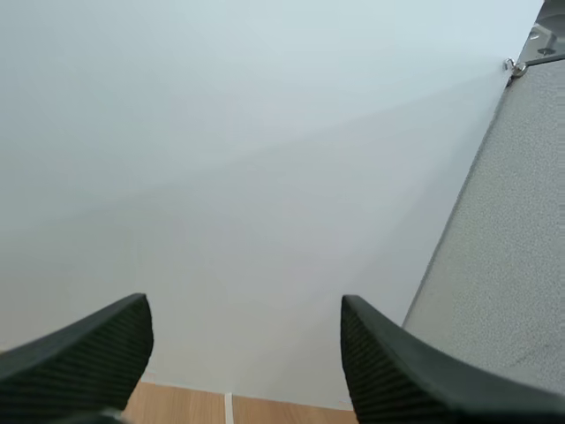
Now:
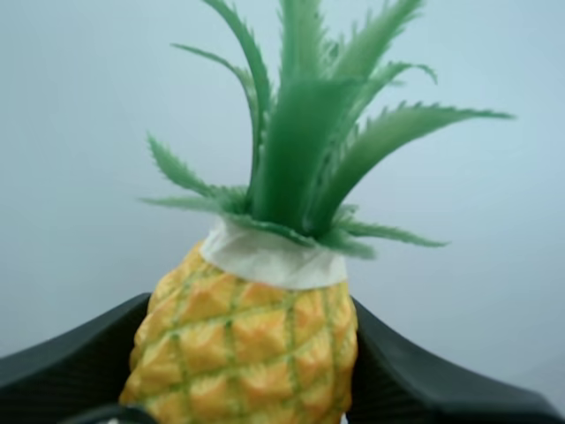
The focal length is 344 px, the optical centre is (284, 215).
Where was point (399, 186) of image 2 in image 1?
out of view
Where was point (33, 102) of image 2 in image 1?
out of view
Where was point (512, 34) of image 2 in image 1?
out of view
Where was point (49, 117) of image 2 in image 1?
out of view
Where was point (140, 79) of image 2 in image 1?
out of view
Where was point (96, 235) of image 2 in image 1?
out of view
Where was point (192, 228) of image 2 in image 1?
out of view
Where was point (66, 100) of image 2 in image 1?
out of view
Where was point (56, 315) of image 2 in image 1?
out of view
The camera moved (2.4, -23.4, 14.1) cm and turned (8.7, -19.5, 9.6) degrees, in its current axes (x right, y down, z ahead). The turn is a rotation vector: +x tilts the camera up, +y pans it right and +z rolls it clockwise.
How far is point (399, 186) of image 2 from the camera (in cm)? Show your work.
Same point in image 1: out of view, so can't triangulate
Depth by eye ≈ 32.3 cm
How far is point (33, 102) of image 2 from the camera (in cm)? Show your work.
Same point in image 1: out of view, so can't triangulate
Depth by eye ≈ 32.0 cm
